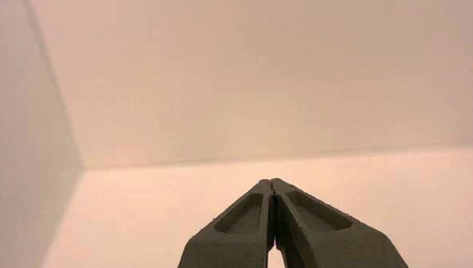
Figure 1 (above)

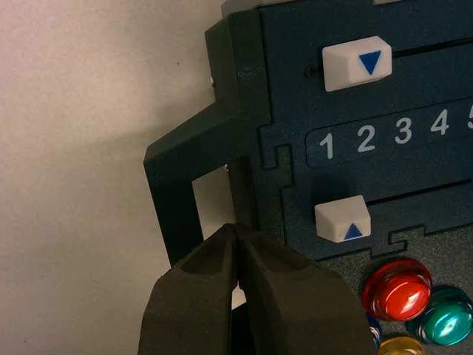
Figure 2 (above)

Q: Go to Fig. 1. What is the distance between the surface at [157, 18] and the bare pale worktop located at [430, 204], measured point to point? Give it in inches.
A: 17.7
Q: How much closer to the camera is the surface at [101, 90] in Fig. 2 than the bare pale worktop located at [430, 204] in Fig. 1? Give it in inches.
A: 13.7
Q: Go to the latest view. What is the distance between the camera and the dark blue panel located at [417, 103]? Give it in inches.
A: 4.5
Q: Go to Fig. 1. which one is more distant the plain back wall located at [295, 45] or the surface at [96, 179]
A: surface at [96, 179]
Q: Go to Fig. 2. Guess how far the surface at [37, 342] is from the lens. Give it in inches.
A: 6.6
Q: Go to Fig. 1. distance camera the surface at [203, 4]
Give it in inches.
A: 16.7
